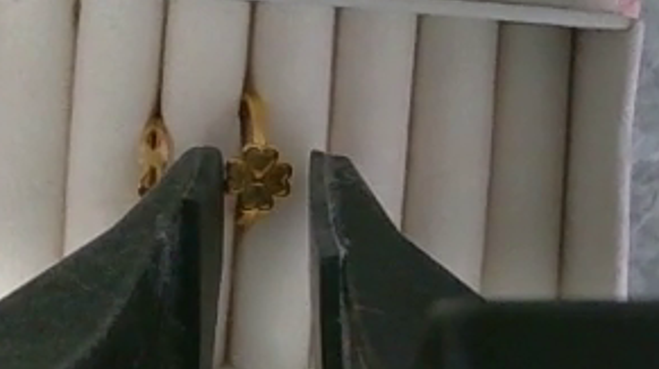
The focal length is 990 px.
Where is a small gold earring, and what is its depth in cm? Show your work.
Position in the image: (257, 173)
Opposite edges: (259, 96), (259, 218)
Apparent span = 218 − 96 = 122 px
True span ≈ 1.9 cm
Depth = focal length × true span / apparent span = 990 × 1.9 / 122 = 15.4 cm
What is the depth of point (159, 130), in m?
0.15
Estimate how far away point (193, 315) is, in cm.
11.3
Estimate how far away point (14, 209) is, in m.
0.15
